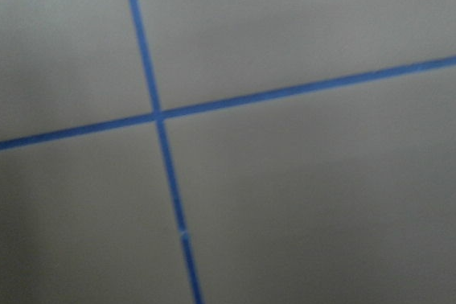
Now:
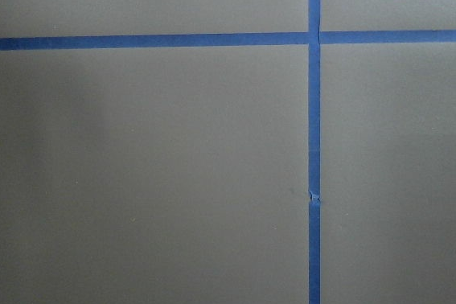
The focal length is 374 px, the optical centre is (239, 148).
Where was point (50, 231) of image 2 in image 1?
[3, 281]
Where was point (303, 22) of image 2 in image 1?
[148, 106]
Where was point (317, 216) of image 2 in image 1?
[187, 246]
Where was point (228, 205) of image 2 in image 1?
[121, 247]
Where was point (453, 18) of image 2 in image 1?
[259, 82]
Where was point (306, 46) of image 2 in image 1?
[154, 122]
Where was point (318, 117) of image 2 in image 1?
[173, 172]
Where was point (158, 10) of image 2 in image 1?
[46, 115]
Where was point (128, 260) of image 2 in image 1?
[59, 295]
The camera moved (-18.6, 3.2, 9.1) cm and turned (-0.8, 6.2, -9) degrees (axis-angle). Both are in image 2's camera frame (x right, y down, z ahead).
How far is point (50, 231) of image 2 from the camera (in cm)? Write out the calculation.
Match in image 1: (3, 281)
Lens distortion: small
Without the rotation = (3, 281) rotated by (0.8, -6.2, 9) degrees = (-76, 241)
Shift in x = -76 - 50 = -126 px
Pixels from centre = -76 - 239 = -315 px
Depth = (focal length · move right - pixels from centre · move ahead) / shift = (374 · (-18.6) - (-315) · 9.1) / (-126) = (-6956.4 - (-2866.5)) / (-126) = -4089.9 / (-126) = 32.5 cm
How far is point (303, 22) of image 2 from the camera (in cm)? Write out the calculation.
Match in image 1: (148, 106)
Lens distortion: small
Without the rotation = (148, 106) rotated by (0.8, -6.2, 9) degrees = (112, 82)
Shift in x = 112 - 303 = -191 px
Pixels from centre = 112 - 239 = -127 px
Depth = (focal length · move right - pixels from centre · move ahead) / shift = (374 · (-18.6) - (-127) · 9.1) / (-191) = (-6956.4 - (-1155.7)) / (-191) = -5800.7 / (-191) = 30.4 cm
